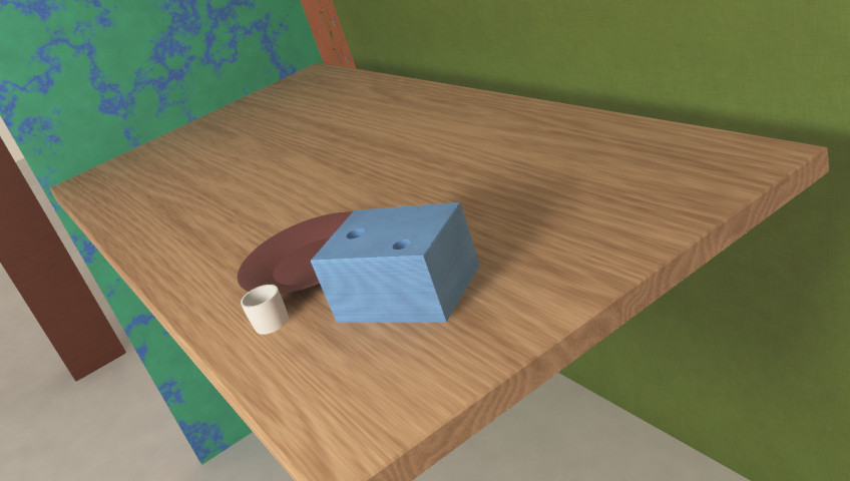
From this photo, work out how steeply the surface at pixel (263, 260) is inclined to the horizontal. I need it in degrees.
Around 20 degrees
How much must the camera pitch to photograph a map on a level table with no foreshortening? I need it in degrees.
Around 63 degrees
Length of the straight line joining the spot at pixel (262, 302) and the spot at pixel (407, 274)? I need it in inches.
Around 8 in
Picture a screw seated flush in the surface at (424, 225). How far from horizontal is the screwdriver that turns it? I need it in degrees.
Around 90 degrees
